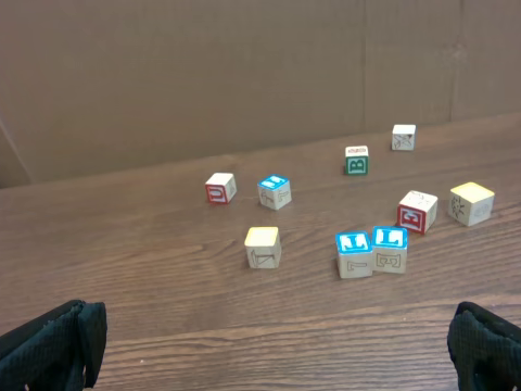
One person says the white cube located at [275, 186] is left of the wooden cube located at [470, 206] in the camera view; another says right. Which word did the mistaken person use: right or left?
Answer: Right
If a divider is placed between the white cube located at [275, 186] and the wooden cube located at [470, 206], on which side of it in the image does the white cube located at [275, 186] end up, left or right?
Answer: Left
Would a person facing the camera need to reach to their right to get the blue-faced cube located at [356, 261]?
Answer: No
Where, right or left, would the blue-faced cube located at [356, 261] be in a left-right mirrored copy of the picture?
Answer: Left
